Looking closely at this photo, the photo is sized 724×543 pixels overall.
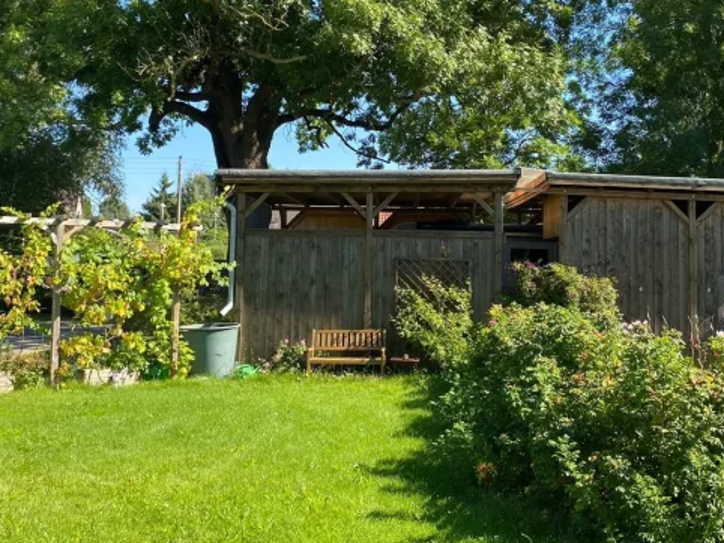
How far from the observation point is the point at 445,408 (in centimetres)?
721

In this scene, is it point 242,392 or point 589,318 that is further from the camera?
point 242,392

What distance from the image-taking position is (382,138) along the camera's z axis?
18.9 metres

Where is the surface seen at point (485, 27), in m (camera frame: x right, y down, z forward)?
(3.14, -6.18, 18.07)

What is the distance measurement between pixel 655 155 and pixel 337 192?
11.9 meters

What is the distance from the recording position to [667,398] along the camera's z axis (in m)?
4.36

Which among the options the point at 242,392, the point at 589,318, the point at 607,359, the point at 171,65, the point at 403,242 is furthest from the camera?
the point at 171,65

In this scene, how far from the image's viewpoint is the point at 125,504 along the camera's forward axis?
17.6ft

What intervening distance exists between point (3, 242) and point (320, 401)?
15.4 metres

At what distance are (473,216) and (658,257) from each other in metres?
3.93

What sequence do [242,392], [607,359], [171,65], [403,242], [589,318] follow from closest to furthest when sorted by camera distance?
[607,359] → [589,318] → [242,392] → [403,242] → [171,65]

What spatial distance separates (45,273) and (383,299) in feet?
15.7

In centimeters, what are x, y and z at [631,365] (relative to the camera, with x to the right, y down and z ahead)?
(175, 61, 473)

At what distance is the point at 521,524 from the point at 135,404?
545 centimetres

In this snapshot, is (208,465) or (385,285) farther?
(385,285)

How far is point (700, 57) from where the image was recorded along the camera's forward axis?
66.2 feet

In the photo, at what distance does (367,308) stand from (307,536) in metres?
7.14

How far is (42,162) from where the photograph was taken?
21.7 m

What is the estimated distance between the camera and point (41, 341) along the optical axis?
1553cm

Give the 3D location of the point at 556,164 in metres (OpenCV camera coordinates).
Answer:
(5.69, -3.13, 21.00)

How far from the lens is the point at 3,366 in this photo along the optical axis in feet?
33.7

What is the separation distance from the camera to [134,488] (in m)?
5.69
